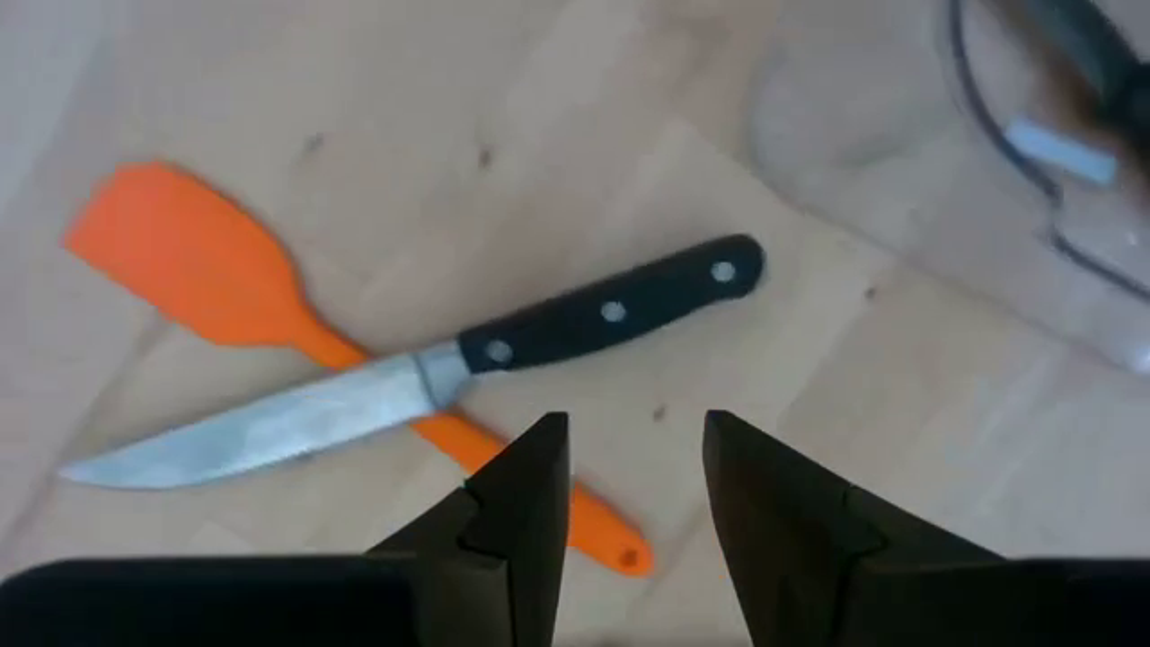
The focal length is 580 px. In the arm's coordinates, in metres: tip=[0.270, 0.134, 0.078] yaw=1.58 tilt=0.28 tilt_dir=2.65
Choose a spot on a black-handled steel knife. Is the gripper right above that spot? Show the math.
Black-handled steel knife: pixel (611, 315)
Spot straight below the gripper: (577, 362)
Gap right in the picture ≈ 0.008 m
Gap up in the picture ≈ 0.017 m
Picture right, in the arm's axes = (cos(yaw), sin(yaw)) = (cos(1.58), sin(1.58)) = (-0.009, 1.000)
Picture up, in the arm's axes = (-sin(yaw), cos(yaw)) = (-1.000, -0.009)
Move = gap right * picture right + gap up * picture up = 0.008 * (-0.009, 1.000) + 0.017 * (-1.000, -0.009) = (-0.017, 0.008) m
Target = tip + move = (0.270, 0.134) + (-0.017, 0.008) = (0.253, 0.142) m
Length of the move = sqrt((-0.017)^2 + 0.008^2) = 0.019 m
Lined up (within 0.02 m)? 0.019 < 0.02, so yes
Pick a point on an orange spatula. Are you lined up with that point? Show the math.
Orange spatula: pixel (198, 270)
Spot straight below the gripper: (577, 362)
Gap right in the picture ≈ -0.114 m
Gap up in the picture ≈ 0.031 m
Picture right, in the arm's axes = (cos(yaw), sin(yaw)) = (cos(1.58), sin(1.58)) = (-0.009, 1.000)
Picture up, in the arm's axes = (-sin(yaw), cos(yaw)) = (-1.000, -0.009)
Move = gap right * picture right + gap up * picture up = -0.114 * (-0.009, 1.000) + 0.031 * (-1.000, -0.009) = (-0.030, -0.114) m
Target = tip + move = (0.270, 0.134) + (-0.030, -0.114) = (0.240, 0.020) m
Length of the move = sqrt((-0.030)^2 + (-0.114)^2) = 0.118 m
Lined up (within 0.02 m)? 0.118 >= 0.02, so no
